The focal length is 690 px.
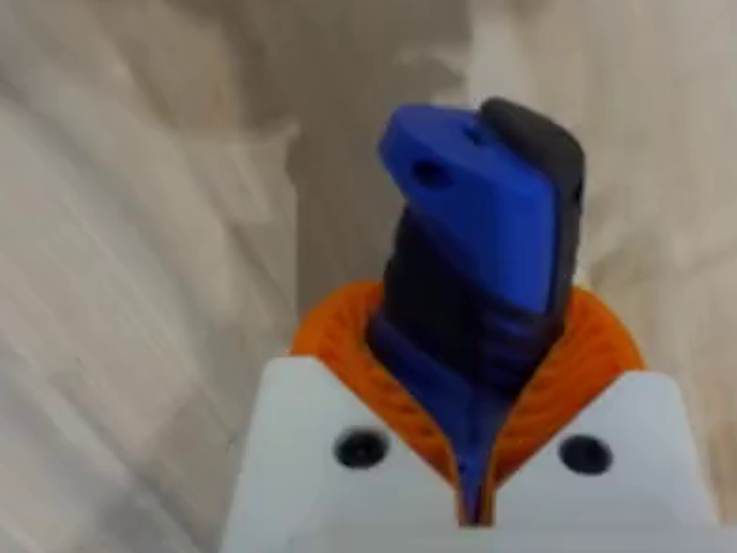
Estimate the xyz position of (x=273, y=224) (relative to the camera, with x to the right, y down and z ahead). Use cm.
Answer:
(-3.8, -2.1, 28.9)

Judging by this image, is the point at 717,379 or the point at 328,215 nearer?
the point at 328,215

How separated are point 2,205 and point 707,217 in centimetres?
30.7

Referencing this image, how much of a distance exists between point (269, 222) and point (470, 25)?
0.372 ft

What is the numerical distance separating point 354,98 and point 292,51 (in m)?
0.03

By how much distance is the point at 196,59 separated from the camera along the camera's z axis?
0.26 m

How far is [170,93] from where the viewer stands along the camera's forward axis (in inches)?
10.27

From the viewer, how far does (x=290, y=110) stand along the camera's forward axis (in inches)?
10.66

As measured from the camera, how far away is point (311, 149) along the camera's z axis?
278 mm

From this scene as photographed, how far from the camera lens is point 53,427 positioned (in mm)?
309

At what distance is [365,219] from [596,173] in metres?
0.11

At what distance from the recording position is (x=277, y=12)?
25.6 cm

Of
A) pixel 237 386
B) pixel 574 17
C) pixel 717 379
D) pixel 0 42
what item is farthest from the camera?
pixel 717 379

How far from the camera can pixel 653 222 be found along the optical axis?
32.3 centimetres

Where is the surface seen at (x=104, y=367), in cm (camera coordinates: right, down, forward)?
(-10.8, 3.8, 30.1)

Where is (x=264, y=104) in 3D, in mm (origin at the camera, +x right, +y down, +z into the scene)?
(-39, -66, 268)

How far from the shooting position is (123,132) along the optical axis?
0.26 metres

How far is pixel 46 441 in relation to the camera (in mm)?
311

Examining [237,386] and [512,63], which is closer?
[512,63]

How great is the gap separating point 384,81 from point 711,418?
28.1cm

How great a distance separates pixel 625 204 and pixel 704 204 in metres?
0.04

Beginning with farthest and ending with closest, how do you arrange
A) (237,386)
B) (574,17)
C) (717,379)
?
(717,379) → (237,386) → (574,17)

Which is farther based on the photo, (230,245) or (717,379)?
(717,379)
